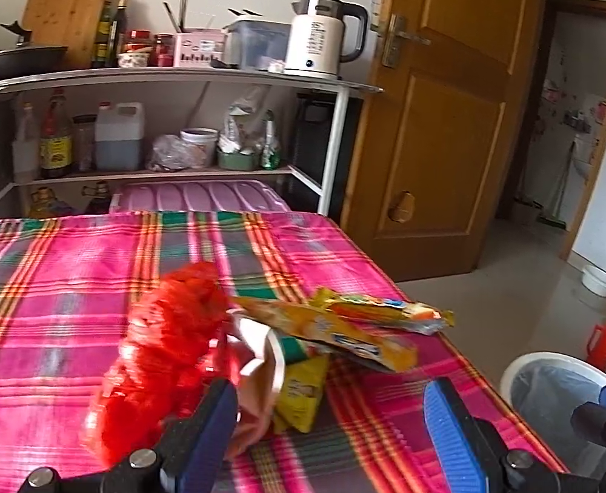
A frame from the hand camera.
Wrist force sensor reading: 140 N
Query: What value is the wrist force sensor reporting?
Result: The wrist force sensor is reporting 140 N.
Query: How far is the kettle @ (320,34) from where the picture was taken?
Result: 0.850 meters
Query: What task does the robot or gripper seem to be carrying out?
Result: It seems to be clearing wrappers and bags off the table, perhaps to put them in the nearby bin.
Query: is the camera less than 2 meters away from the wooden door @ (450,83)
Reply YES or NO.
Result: YES
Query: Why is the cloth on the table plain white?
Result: The cloth isn't plain white; it has a colourful plaid pattern with a lot of pink.
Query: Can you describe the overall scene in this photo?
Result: A table with a bright plaid cloth holds a crumpled red plastic bag and several colourful wrappers, with dark and blue gripper fingers in the foreground. Behind it, a shelf unit is crowded with bottles, containers and an appliance for heating water. On the right are an open brown door and a lined bin on the floor.
